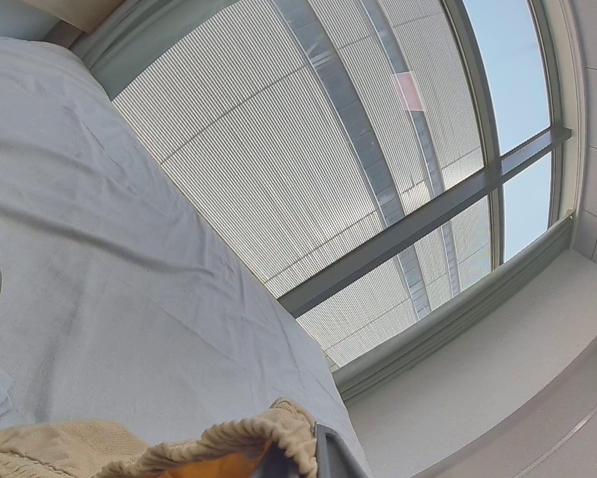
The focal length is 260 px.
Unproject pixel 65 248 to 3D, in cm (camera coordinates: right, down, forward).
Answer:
(-34.7, -0.3, 31.6)

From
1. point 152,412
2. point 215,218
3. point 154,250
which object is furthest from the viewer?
point 215,218

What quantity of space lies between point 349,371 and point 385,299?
0.596m

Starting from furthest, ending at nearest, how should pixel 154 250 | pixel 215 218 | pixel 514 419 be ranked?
pixel 514 419, pixel 215 218, pixel 154 250

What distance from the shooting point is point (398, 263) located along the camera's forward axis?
157.9 cm

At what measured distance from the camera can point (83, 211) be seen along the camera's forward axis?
39.5cm

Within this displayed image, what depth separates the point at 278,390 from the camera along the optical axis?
0.661 meters

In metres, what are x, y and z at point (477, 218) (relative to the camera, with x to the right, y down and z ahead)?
(1.260, -0.195, 1.659)

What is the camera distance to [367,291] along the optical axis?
160.3cm

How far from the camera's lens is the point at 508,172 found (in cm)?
146.4

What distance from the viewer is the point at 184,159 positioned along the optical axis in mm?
1088

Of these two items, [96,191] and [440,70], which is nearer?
[96,191]

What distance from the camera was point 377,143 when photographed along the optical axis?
1.318 m

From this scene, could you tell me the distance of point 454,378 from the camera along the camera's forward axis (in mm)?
1652

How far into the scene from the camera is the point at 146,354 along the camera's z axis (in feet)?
1.123

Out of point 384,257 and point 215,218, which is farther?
point 384,257

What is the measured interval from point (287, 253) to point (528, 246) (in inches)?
79.78

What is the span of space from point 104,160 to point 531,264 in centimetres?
280.9

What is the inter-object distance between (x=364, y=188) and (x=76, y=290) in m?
1.342

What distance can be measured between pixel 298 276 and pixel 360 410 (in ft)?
4.185

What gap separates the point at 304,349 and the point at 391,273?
75.4 centimetres

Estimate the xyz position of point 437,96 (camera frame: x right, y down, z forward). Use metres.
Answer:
(0.750, -0.814, 1.296)
